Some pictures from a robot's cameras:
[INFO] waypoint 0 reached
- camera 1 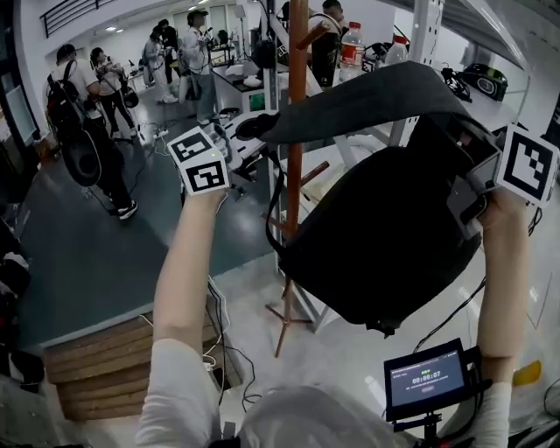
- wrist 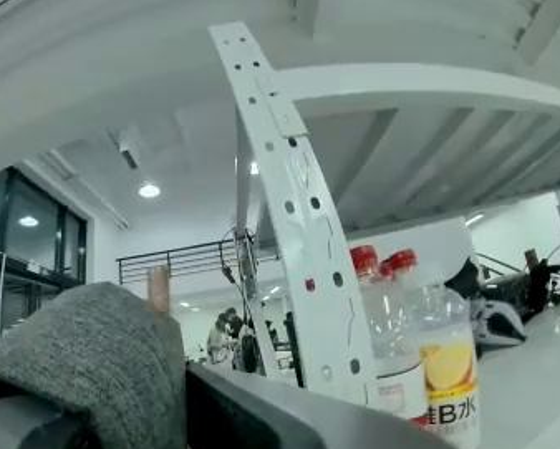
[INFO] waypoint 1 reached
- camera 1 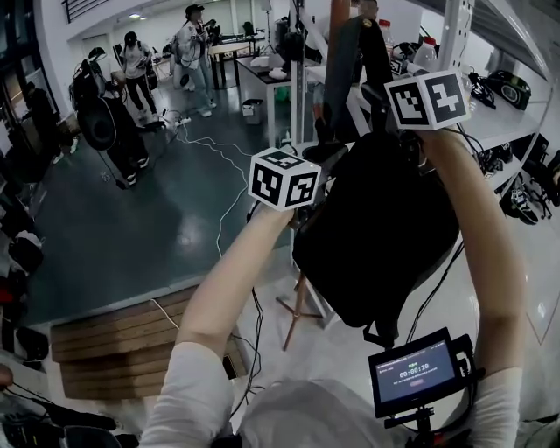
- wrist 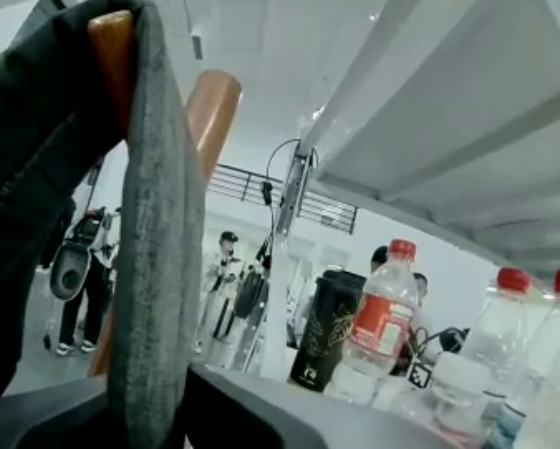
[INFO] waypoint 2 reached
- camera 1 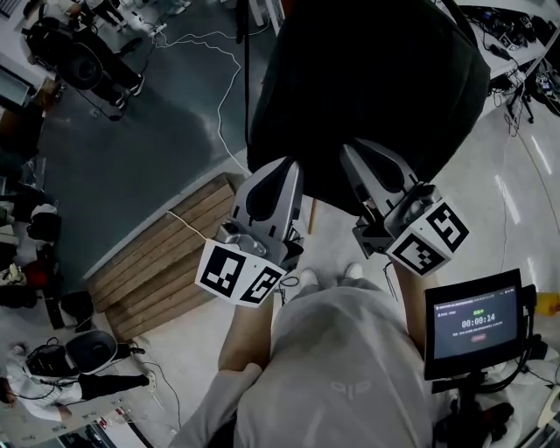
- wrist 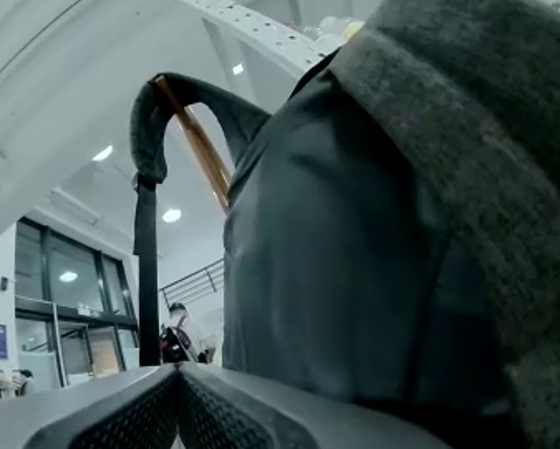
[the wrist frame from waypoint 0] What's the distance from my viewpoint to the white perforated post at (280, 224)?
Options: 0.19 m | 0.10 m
0.19 m
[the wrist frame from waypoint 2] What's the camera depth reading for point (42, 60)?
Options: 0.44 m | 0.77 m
0.77 m
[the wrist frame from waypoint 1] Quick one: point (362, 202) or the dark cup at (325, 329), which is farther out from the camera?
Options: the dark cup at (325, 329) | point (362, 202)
point (362, 202)
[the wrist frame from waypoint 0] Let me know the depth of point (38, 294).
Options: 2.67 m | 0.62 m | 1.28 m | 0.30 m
2.67 m
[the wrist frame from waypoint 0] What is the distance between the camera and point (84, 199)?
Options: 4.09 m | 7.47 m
4.09 m
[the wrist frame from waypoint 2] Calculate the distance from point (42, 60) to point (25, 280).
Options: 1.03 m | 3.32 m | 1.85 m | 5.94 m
3.32 m
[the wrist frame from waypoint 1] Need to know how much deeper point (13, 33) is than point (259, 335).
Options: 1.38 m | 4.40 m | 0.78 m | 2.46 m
0.78 m
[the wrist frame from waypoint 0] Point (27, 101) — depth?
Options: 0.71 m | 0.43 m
0.71 m
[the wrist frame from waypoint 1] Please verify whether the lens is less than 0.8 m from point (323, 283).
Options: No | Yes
Yes
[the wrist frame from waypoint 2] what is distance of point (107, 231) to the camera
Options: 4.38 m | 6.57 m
4.38 m
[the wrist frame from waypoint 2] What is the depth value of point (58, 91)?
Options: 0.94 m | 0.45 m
0.94 m
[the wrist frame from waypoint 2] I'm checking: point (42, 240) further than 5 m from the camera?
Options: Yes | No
No
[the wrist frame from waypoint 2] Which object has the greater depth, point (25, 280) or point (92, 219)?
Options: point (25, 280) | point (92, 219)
point (92, 219)
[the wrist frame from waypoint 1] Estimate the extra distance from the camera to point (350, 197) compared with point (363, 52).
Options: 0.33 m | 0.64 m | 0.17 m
0.33 m
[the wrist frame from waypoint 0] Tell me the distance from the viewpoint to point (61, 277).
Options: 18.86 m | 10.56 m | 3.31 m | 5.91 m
3.31 m
